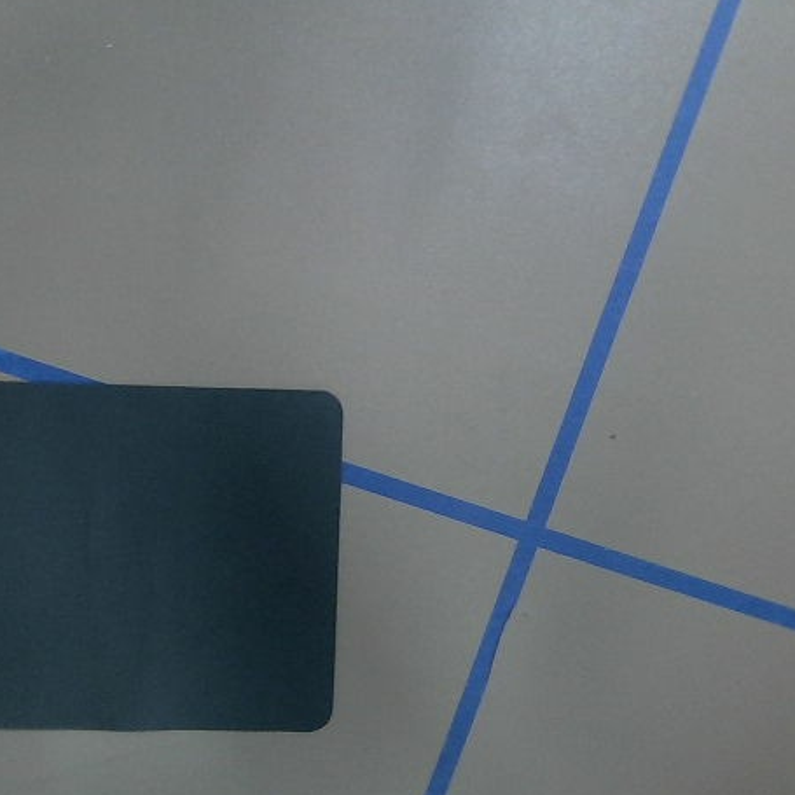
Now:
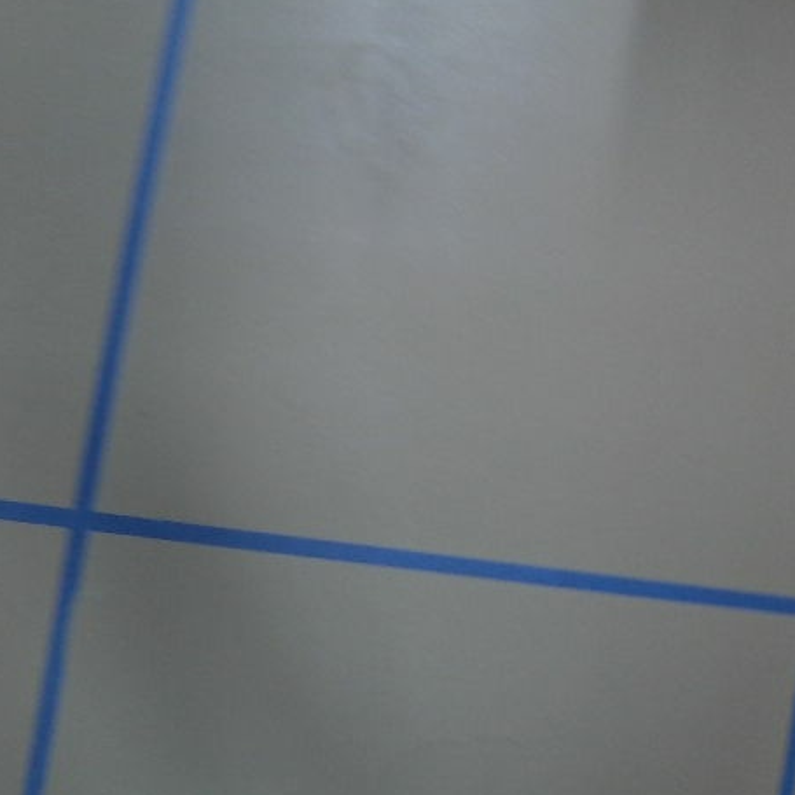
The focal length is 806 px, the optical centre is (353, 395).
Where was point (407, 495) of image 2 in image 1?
out of view
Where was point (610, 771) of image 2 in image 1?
out of view
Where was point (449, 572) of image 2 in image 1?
out of view
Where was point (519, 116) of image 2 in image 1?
out of view
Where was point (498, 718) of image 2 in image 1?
out of view
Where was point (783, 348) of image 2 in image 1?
out of view
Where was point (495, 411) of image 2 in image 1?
out of view
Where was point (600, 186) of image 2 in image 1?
out of view
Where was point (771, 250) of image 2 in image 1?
out of view
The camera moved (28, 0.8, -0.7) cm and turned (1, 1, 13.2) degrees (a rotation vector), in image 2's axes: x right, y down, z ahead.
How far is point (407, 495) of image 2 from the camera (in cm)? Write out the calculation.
Same point in image 1: out of view, so can't triangulate
Depth ≈ 41.7 cm
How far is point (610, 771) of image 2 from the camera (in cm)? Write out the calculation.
Same point in image 1: out of view, so can't triangulate
Depth ≈ 43.5 cm
